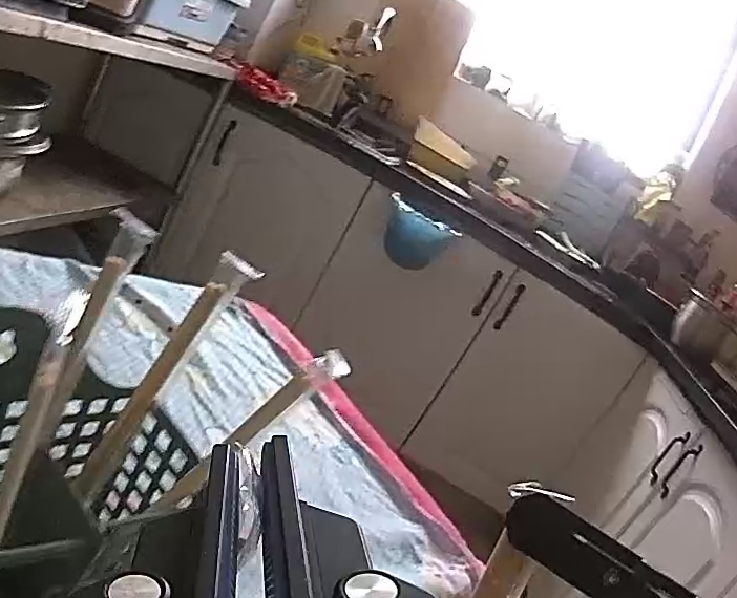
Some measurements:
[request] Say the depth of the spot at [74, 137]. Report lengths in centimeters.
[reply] Depth: 157.4cm.
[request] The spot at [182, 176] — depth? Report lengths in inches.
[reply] About 62.5in.
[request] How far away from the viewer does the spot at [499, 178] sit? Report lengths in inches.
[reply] Roughly 77.0in from the viewpoint.
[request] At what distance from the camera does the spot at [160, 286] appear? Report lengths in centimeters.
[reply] That's 71.6cm.
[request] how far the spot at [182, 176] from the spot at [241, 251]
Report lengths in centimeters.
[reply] My estimate is 24.8cm.
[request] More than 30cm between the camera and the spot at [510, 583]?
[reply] no
